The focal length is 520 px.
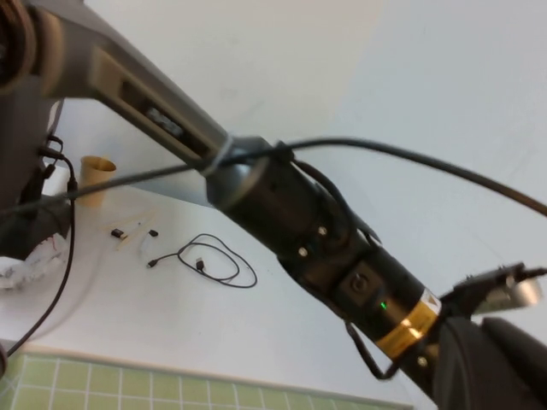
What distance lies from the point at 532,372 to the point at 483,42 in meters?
0.969

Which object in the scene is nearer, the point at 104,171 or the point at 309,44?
the point at 104,171

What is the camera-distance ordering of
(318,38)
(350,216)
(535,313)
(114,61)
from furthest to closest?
(318,38) → (535,313) → (350,216) → (114,61)

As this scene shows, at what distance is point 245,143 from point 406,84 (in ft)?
2.964

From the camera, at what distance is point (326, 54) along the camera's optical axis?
1341 millimetres

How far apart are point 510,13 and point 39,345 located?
35.57 inches

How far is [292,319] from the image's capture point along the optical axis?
0.999 metres

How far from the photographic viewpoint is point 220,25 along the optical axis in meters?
1.269

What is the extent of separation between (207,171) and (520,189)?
0.640 m

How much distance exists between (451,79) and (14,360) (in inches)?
34.40

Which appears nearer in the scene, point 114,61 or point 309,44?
point 114,61

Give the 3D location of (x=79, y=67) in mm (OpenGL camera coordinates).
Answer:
(-104, 81, -282)

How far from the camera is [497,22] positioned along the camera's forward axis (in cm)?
91.1

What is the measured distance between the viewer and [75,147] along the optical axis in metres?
1.321

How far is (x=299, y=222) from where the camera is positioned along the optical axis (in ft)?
1.107

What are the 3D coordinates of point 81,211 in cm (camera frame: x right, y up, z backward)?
(-39.2, 1.0, -107.4)

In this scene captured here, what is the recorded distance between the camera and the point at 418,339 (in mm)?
346

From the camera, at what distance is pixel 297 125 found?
56.08 inches

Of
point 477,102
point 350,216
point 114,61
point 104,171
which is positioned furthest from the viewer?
point 104,171

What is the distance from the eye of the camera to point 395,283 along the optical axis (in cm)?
35.2

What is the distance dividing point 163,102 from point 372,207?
91.4 cm

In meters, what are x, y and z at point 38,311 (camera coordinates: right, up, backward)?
(-0.340, -0.139, -0.763)

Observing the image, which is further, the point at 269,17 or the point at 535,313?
the point at 269,17
